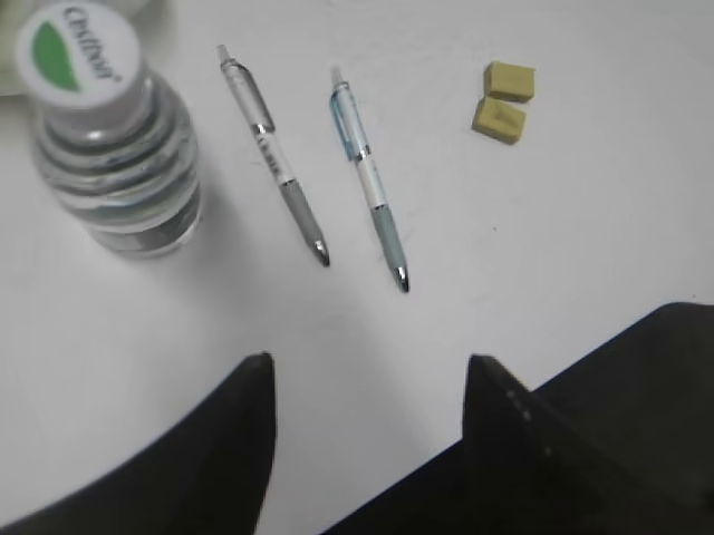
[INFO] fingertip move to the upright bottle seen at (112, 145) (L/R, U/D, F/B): 8 cm left, then 4 cm up, then 7 cm forward.
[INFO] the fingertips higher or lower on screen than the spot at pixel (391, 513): Higher.
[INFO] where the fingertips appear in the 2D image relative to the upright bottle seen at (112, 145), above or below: Below.
